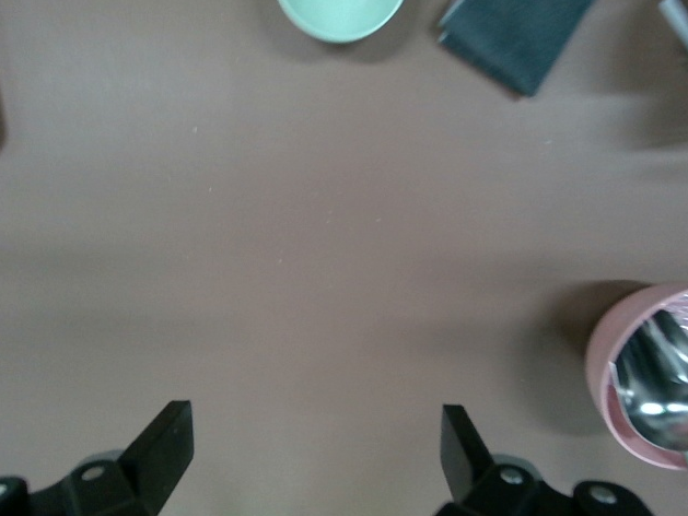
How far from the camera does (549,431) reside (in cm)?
51.6

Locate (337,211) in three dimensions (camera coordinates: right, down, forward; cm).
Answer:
(-0.7, -5.0, 45.9)

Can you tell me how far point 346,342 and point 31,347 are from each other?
0.372 meters

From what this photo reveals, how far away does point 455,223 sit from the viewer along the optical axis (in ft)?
1.509

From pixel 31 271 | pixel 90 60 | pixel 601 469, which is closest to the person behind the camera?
pixel 90 60

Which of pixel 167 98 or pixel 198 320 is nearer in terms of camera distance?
pixel 167 98

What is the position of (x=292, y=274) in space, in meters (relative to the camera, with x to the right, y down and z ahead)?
(-0.057, 0.019, 0.475)

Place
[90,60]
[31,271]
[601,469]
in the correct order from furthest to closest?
[601,469], [31,271], [90,60]

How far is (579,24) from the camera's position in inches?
16.28

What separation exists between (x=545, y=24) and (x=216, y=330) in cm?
46.8

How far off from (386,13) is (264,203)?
0.220 m

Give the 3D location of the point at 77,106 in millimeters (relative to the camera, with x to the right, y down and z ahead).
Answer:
(-276, -157, 437)

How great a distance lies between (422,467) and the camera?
1.735ft

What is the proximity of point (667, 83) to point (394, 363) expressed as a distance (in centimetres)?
41.3

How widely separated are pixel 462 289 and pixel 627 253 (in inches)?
7.38

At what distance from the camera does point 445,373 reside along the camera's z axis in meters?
0.500

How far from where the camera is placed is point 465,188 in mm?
451

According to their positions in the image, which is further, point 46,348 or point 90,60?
point 46,348

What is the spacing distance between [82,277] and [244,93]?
0.275m

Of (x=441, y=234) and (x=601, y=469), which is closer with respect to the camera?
(x=441, y=234)

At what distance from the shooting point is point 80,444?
0.527m

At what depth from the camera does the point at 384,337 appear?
19.29 inches

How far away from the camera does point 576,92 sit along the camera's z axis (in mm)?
428
